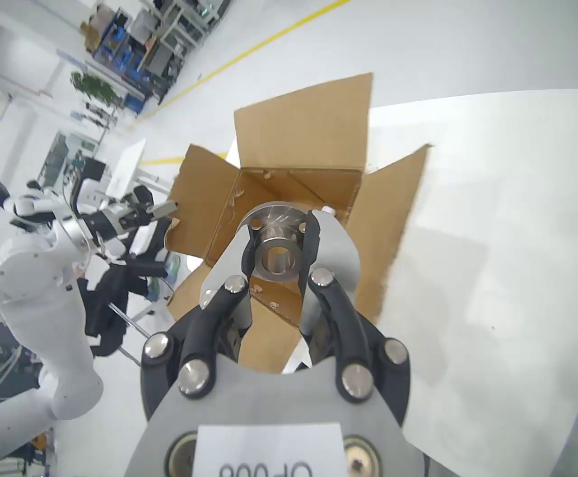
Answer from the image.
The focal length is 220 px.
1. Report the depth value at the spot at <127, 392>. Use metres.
2.07
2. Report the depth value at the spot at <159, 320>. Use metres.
2.03
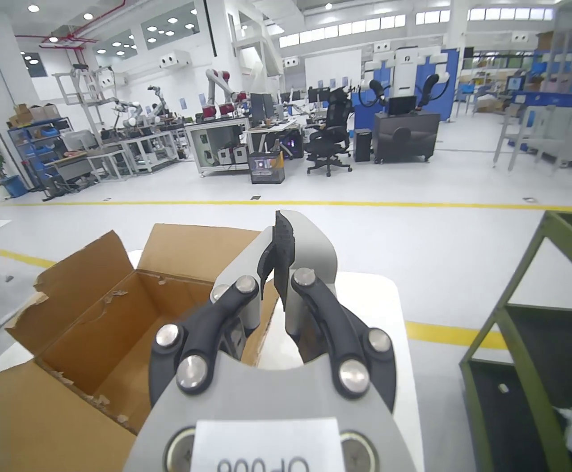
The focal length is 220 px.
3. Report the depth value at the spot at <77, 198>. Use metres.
3.64
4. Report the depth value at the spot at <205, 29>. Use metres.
5.35
